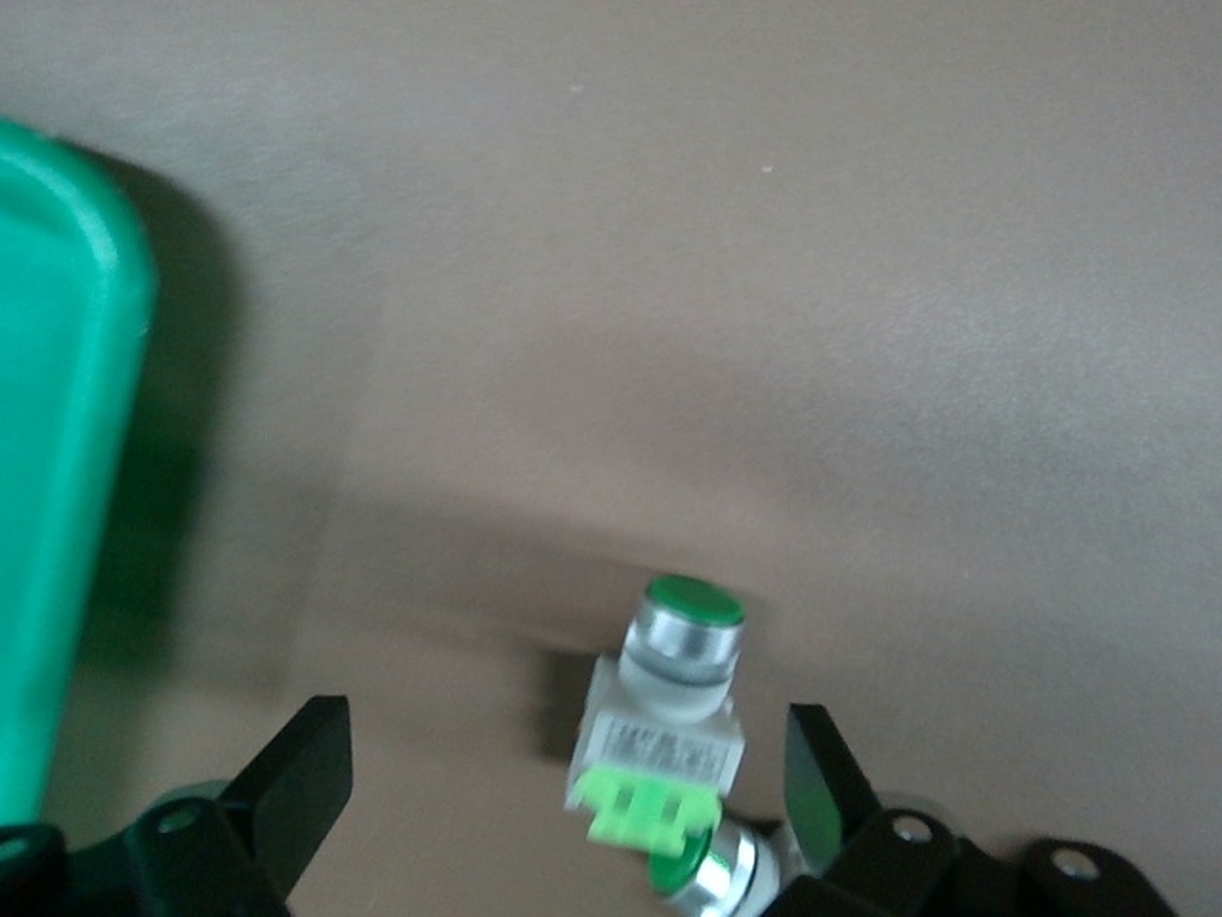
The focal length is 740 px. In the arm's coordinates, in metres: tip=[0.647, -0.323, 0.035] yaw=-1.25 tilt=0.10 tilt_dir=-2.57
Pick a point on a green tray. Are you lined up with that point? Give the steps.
Green tray: at (79, 415)
Where the gripper would land: (575, 669)
Gap right in the picture ≈ -0.101 m
Gap up in the picture ≈ 0.077 m
Picture right, in the arm's axes = (cos(yaw), sin(yaw)) = (cos(-1.25), sin(-1.25)) = (0.315, -0.949)
Picture up, in the arm's axes = (-sin(yaw), cos(yaw)) = (0.949, 0.315)
Move = gap right * picture right + gap up * picture up = -0.101 * (0.315, -0.949) + 0.077 * (0.949, 0.315) = (0.041, 0.120) m
Goal = tip + move = (0.647, -0.323) + (0.041, 0.120) = (0.688, -0.203) m
Length of the move = sqrt(0.041^2 + 0.120^2) = 0.127 m
Lined up (within 0.02 m)? 0.127 >= 0.02, so no
